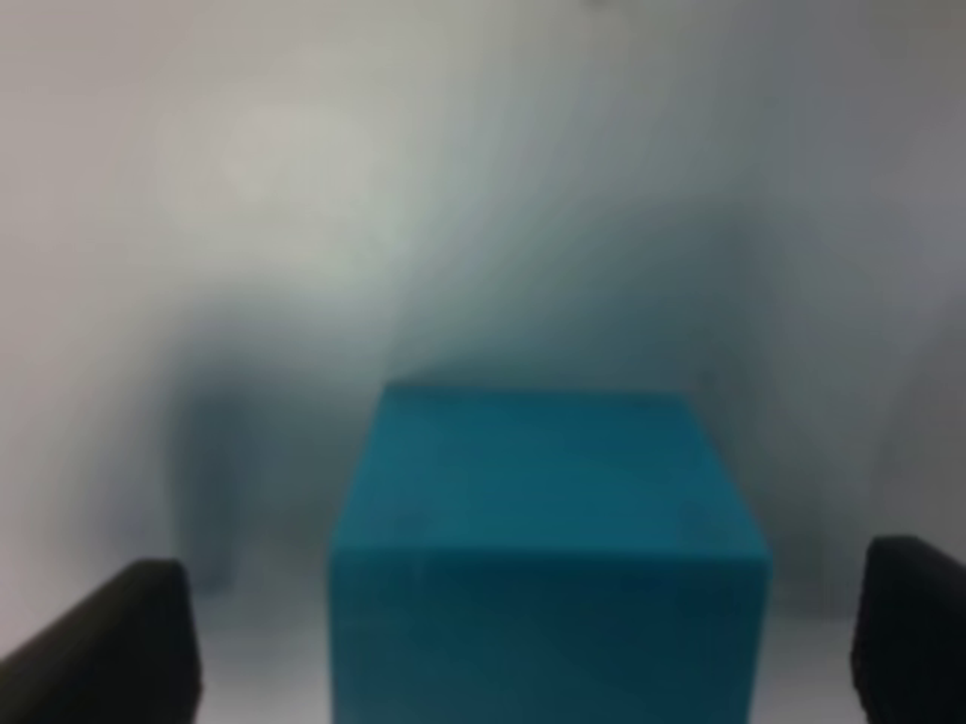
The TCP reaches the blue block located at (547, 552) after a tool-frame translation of 0.2cm to the right, 2.1cm up and 1.9cm back.
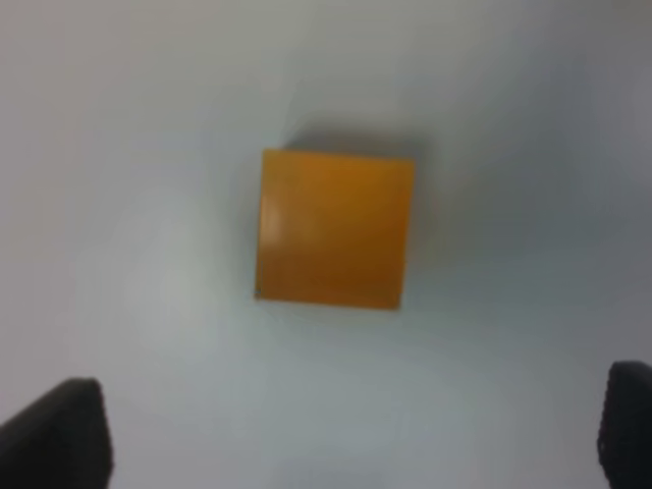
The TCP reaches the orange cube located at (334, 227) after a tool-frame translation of 0.2cm to the left, 1.8cm up and 5.0cm forward.
